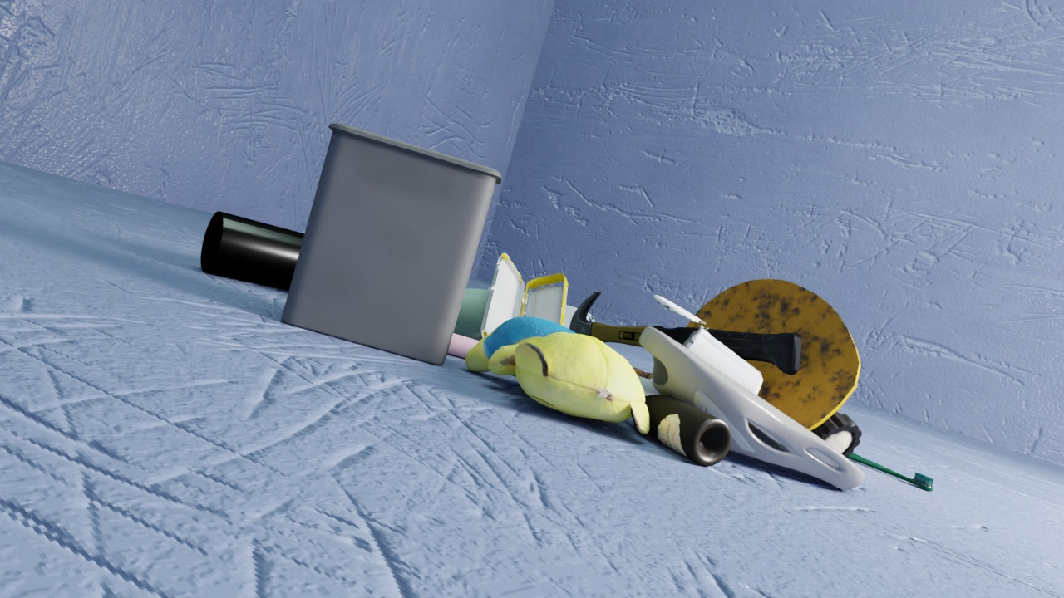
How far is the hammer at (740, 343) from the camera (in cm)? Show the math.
Edge pixels: (575, 311), (800, 358)
Physical size across the view ≈ 29.8 cm
Size in pixels = √((800 − 575)² + (358 − 311)²) = 230 px
Focal length ≈ 760 px
Distance from the camera = focal length × physical size ÷ size in pixels = 760 × 29.8 ÷ 230 = 98.5 cm
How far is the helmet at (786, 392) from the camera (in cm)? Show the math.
Edge pixels: (723, 290), (852, 453)
Physical size across the view ≈ 26.5 cm
Size in pixels = √((852 − 723)² + (453 − 290)²) = 208 px
Distance from the camera = focal length × physical size ÷ size in pixels = 760 × 26.5 ÷ 208 = 96.8 cm
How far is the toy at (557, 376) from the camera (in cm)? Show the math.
Edge pixels: (468, 352), (650, 419)
Physical size across the view ≈ 19.9 cm
Size in pixels = √((650 − 468)² + (419 − 352)²) = 194 px
Distance from the camera = focal length × physical size ÷ size in pixels = 760 × 19.9 ÷ 194 = 78.0 cm
